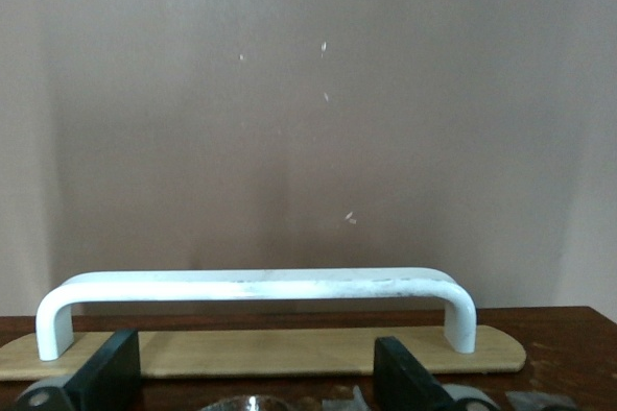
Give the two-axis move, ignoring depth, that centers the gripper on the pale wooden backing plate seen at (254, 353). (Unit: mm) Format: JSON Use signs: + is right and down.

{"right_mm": -4, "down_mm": 9}

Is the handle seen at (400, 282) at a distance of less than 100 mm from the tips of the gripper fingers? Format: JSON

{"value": true}

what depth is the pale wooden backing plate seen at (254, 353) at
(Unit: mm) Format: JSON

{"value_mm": 181}

